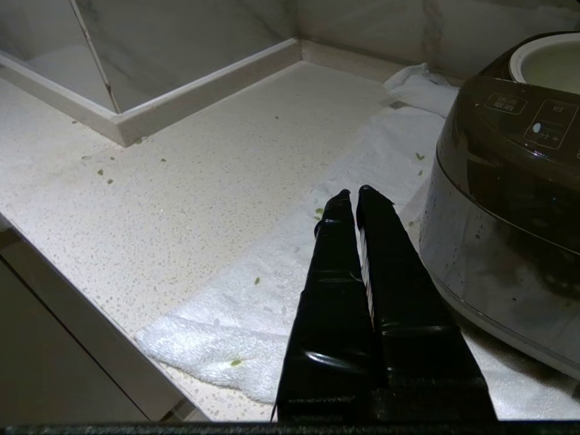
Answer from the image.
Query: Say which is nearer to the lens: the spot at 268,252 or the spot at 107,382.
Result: The spot at 268,252.
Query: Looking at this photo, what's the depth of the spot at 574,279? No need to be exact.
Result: Roughly 196 mm.
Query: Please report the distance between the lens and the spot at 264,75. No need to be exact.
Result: Roughly 750 mm.
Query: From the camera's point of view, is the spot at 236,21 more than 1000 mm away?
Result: No.
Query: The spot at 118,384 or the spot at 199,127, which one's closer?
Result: The spot at 199,127.
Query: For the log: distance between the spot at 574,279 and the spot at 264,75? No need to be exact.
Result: Roughly 665 mm.
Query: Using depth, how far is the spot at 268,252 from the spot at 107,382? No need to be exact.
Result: Roughly 617 mm.
